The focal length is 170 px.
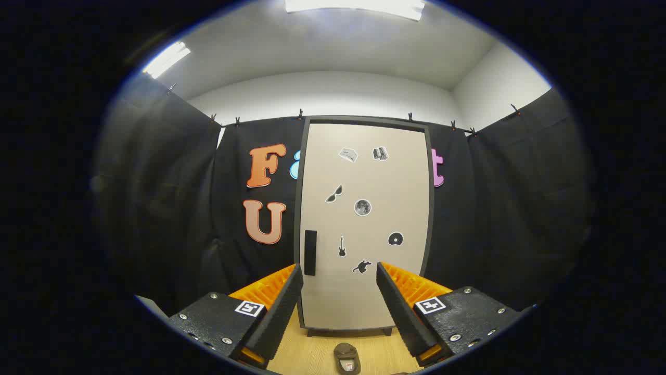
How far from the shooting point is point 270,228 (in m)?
0.910

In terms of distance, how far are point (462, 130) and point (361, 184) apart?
45.61 inches

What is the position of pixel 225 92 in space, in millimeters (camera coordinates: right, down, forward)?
(-1370, -1414, 1354)

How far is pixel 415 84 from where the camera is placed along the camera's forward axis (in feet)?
4.487

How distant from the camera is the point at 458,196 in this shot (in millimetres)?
876

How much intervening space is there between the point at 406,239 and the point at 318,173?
30.7 centimetres

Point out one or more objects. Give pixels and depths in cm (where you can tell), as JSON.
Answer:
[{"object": "shoe cabinet", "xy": [364, 224], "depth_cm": 41.9}, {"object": "black cloth wall", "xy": [156, 208]}, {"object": "wooden floor", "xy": [312, 357]}]

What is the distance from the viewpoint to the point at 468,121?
48.04 inches

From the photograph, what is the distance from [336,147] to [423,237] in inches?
14.50

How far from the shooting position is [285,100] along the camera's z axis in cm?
128.6

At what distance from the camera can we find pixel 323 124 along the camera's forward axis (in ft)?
1.497

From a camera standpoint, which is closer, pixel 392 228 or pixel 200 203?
pixel 392 228

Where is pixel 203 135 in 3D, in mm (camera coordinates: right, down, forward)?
(-942, -475, 843)

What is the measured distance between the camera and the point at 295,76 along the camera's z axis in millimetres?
1356

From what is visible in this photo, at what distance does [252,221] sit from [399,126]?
942mm

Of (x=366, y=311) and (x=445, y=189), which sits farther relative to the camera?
(x=445, y=189)

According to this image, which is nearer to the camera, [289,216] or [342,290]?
[342,290]

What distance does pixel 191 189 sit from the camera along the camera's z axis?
2.526 feet
